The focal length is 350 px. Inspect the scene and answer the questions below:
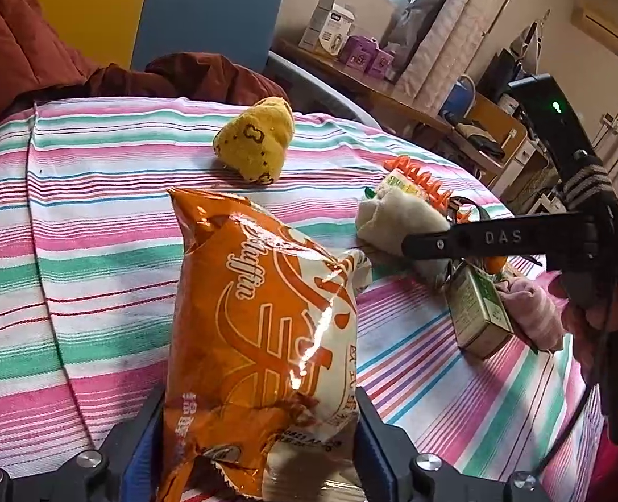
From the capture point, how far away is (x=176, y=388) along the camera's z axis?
8.3 centimetres

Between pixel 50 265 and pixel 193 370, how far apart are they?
9.6 cm

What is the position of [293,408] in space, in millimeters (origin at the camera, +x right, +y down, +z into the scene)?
(-3, 40, 83)

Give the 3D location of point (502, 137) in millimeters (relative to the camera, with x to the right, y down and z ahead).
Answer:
(1200, -723, 1844)

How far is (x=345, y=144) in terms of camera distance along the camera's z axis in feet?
1.32

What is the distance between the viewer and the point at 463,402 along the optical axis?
0.18 meters

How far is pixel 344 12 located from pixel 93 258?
1250 mm

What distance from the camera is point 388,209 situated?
9.51 inches

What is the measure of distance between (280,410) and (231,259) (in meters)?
0.04

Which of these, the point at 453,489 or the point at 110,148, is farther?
the point at 110,148

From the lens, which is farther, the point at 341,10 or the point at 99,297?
the point at 341,10

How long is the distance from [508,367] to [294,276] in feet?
0.73

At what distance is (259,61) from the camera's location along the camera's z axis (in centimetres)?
86.5

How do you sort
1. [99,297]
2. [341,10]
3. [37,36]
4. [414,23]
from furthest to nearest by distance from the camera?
[414,23] → [341,10] → [37,36] → [99,297]

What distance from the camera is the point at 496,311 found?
22.1 cm

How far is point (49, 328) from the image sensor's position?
0.10 meters

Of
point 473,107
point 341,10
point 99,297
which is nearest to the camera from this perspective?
point 99,297

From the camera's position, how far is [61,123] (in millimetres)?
219

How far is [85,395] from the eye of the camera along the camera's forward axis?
3.67 inches

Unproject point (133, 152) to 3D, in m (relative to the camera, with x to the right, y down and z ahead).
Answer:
(-0.124, -0.076, 0.225)

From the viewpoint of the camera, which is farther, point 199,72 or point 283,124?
point 199,72

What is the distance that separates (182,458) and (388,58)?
1.50m

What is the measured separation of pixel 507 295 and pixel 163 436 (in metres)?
0.30
